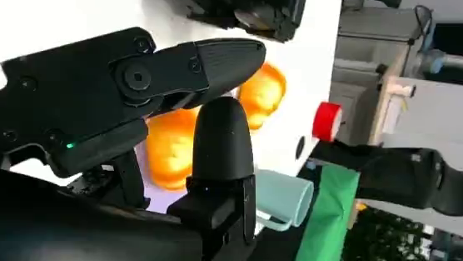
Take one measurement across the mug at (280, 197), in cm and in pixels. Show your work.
True span ≈ 9.1 cm
Edges: (273, 228), (286, 175)
Apparent span = √((286 − 273)² + (228 − 175)²) = 55 px
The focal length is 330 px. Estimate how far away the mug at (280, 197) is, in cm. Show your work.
Depth = focal length × true span ÷ apparent span = 330 × 9.1 ÷ 55 = 54.6 cm
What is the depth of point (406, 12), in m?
2.282
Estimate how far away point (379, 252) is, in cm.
395.7
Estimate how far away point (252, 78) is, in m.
0.425
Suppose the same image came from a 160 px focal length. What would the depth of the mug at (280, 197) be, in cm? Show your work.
Depth = focal length × true span ÷ apparent span = 160 × 9.1 ÷ 55 = 26.5 cm
